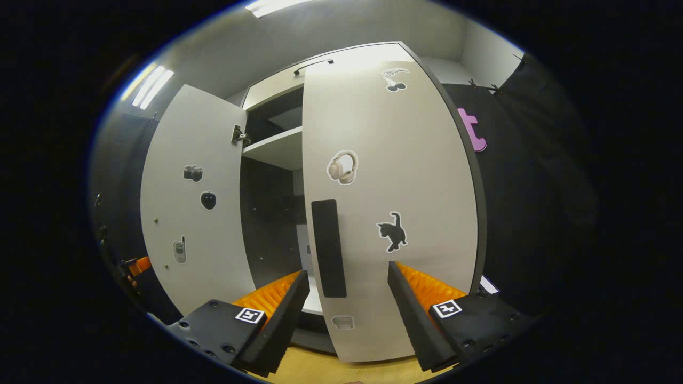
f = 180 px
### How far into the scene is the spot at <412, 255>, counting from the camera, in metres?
0.198 m

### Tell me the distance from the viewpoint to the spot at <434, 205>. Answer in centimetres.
19.8 cm

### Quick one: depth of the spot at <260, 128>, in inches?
18.4 in

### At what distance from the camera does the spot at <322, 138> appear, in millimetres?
253 mm

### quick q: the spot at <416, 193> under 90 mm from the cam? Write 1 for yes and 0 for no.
0

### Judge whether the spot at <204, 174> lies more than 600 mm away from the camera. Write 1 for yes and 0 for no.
0

